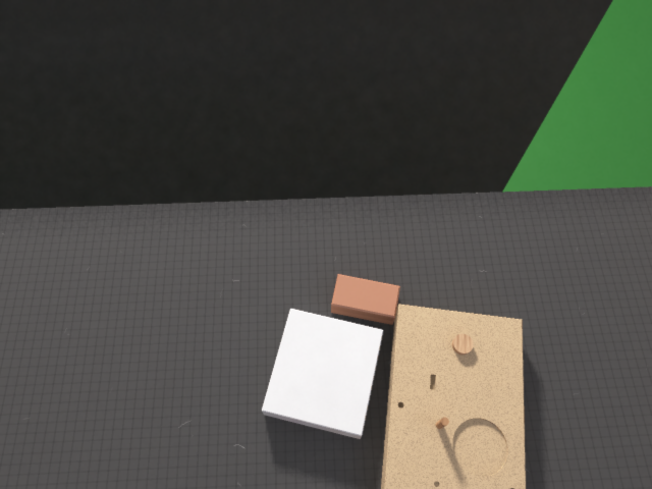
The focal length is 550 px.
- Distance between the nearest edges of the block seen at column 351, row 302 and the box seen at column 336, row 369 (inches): 0.5
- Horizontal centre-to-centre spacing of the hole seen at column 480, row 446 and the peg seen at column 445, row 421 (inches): 1.5
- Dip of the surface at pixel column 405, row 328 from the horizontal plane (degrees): 0
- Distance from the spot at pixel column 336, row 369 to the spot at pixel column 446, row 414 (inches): 4.1
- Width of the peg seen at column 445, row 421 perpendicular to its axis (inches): 0.3
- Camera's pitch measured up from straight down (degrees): 25
